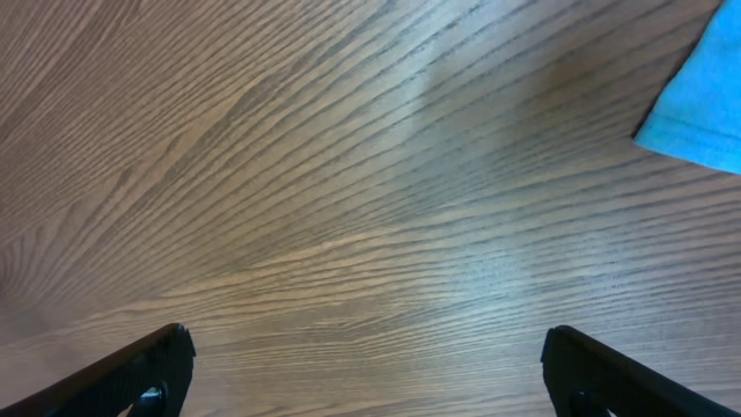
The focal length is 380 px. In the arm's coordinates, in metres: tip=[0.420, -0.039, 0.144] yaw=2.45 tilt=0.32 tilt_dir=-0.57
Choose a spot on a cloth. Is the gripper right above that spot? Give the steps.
Cloth: pixel (690, 131)
Where the gripper would land: (448, 156)
Gap right in the image ≈ 0.112 m
Gap up in the image ≈ 0.026 m
Image right, in the arm's axes = (cos(yaw), sin(yaw)) = (cos(2.45), sin(2.45)) = (-0.770, 0.638)
Image up, in the arm's axes = (-sin(yaw), cos(yaw)) = (-0.638, -0.770)
Move = gap right × image right + gap up × image up = 0.112 × (-0.770, 0.638) + 0.026 × (-0.638, -0.770) = (-0.103, 0.051) m
Target = tip + move = (0.420, -0.039) + (-0.103, 0.051) = (0.317, 0.012) m
Distance to move = √((-0.103)² + 0.051²) = 0.115 m
Lined up (within 0.02 m)? 0.115 ≥ 0.02, so no
